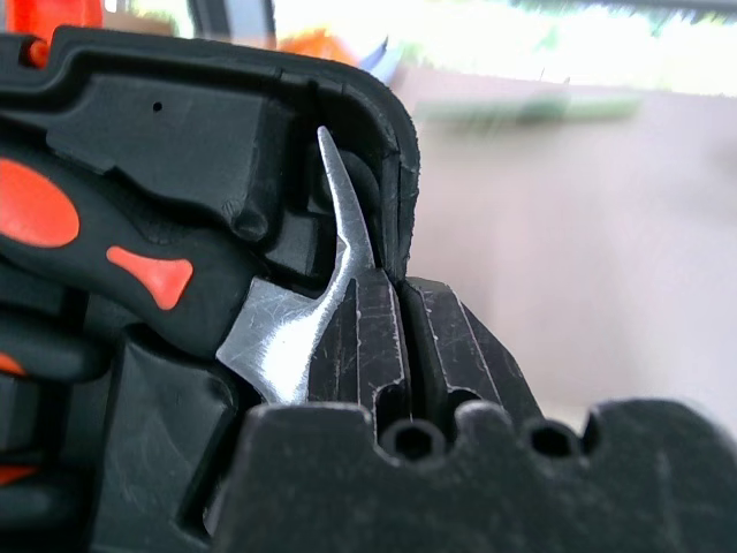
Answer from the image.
The estimated depth of the surface at column 55, row 89 from the camera is 5 inches.
The camera depth at the surface at column 146, row 431 is 5 inches.
From the lens, the hammer at column 305, row 312 is about 5 inches away.
When the surface at column 298, row 99 and the surface at column 518, row 413 are compared by camera distance, the farther is the surface at column 298, row 99.
Checking the surface at column 68, row 398 against the surface at column 250, row 53, the one with less depth is the surface at column 250, row 53.
A straight line from the surface at column 250, row 53 to the hammer at column 305, row 312 would be 3 inches long.
The vector from the surface at column 298, row 99 to the surface at column 39, row 144 has a length of 3 inches.
